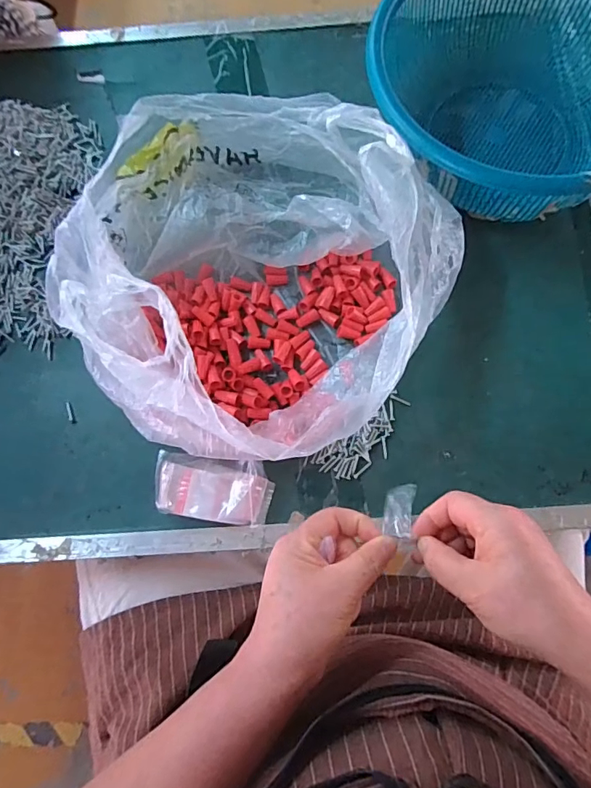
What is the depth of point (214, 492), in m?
0.41
